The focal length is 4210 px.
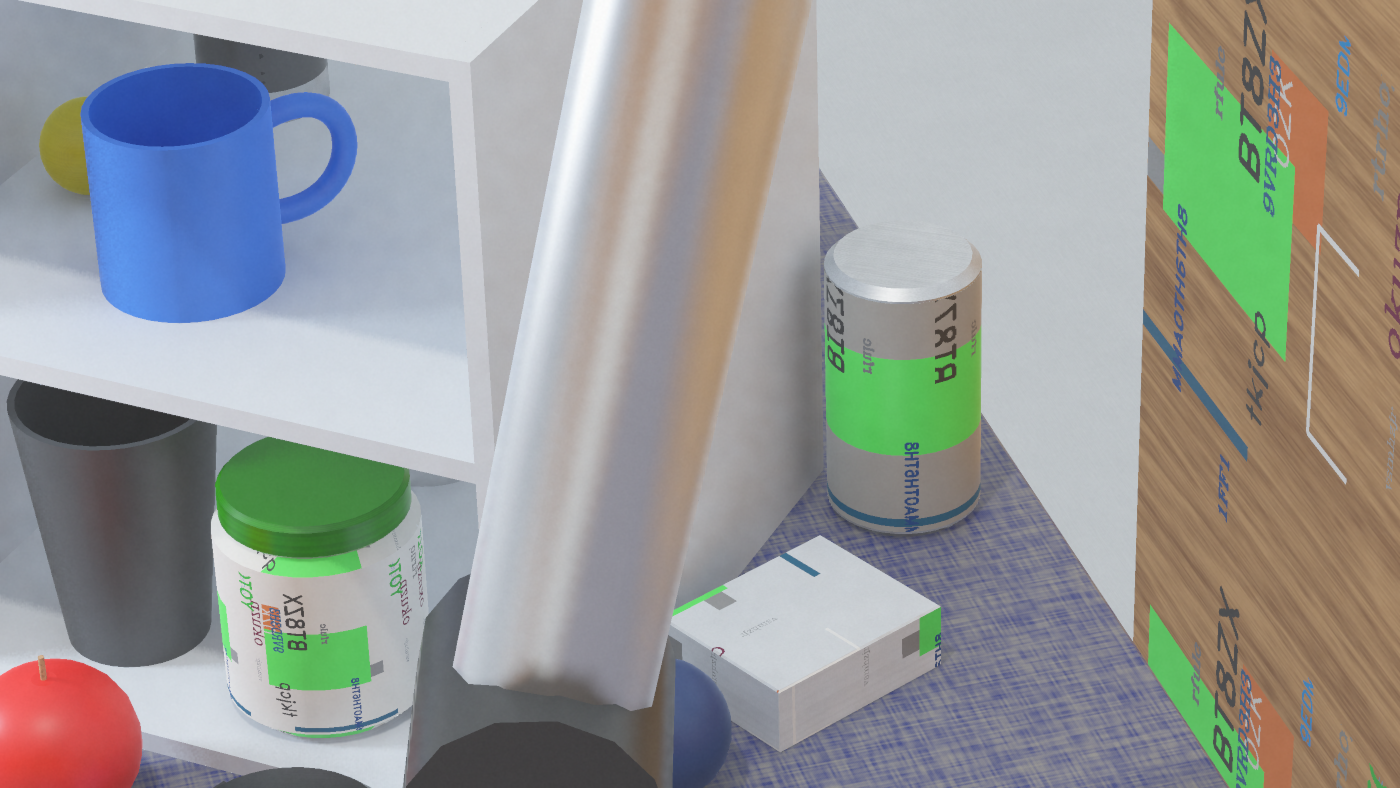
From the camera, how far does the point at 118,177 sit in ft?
5.233

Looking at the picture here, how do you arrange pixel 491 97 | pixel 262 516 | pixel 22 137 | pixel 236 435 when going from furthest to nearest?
pixel 236 435 > pixel 22 137 > pixel 262 516 > pixel 491 97

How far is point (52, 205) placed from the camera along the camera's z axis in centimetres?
170.6

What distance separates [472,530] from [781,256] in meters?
0.180

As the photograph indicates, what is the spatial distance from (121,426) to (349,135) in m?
0.170

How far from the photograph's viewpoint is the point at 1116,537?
9.922ft

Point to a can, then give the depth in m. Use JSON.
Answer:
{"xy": [903, 377], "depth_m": 1.748}

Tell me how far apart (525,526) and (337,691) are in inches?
14.62

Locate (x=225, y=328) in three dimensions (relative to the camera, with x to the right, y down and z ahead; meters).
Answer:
(-0.182, -0.025, 1.617)

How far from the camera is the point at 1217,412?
2128mm

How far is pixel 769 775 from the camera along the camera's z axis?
165.1 cm

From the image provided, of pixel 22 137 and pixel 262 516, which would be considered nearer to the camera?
pixel 262 516

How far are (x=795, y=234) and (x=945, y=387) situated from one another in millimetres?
89

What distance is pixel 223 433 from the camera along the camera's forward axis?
73.41 inches

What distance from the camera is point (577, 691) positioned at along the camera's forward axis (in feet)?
4.329

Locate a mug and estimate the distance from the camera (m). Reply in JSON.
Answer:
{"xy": [197, 188], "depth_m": 1.593}

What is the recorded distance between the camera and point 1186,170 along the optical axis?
2113 mm

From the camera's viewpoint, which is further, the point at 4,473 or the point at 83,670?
the point at 4,473

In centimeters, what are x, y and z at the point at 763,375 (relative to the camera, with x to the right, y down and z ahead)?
(2.6, -0.8, 175.3)
